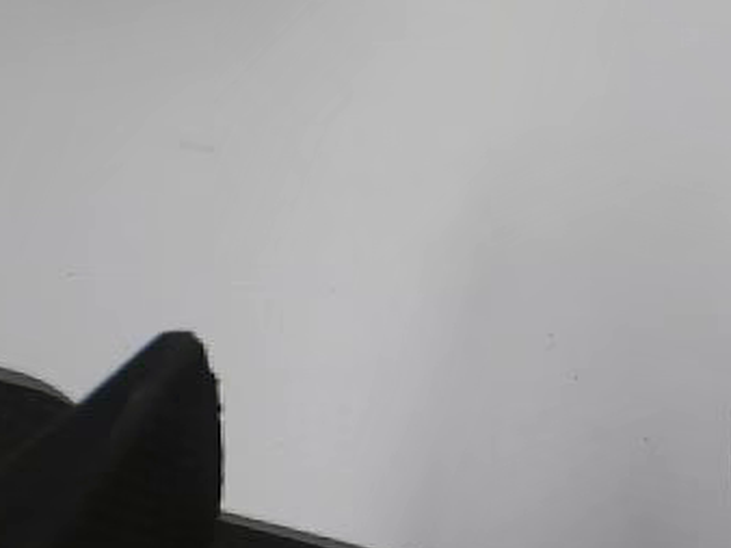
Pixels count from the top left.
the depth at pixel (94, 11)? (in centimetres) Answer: 40.3 centimetres
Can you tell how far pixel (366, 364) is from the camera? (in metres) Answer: 0.343 metres
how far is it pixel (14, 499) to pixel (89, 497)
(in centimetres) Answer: 0.6 centimetres
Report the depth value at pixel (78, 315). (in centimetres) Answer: 35.3 centimetres
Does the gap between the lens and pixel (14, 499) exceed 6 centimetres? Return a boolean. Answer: True
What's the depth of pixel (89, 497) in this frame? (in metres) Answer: 0.090 metres
